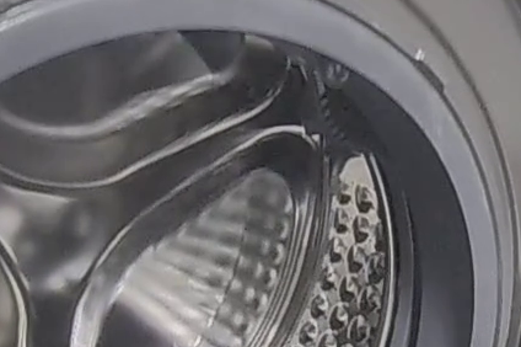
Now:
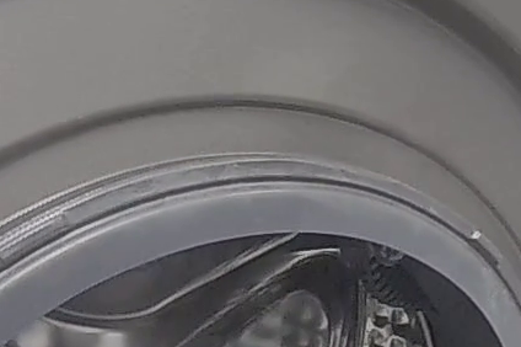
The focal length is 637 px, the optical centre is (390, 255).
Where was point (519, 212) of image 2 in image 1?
[468, 43]
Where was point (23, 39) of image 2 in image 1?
out of view
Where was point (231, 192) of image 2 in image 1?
out of view
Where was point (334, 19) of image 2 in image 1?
out of view
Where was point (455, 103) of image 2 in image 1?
out of view
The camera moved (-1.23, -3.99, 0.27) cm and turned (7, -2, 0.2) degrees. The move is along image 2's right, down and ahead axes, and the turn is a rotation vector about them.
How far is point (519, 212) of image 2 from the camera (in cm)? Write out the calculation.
In image 1: (468, 43)
Lens distortion: too large to triangulate
Depth by eye ≈ 27.2 cm
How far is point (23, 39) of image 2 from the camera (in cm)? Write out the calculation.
In image 1: out of view, so can't triangulate
Depth by eye ≈ 14.3 cm
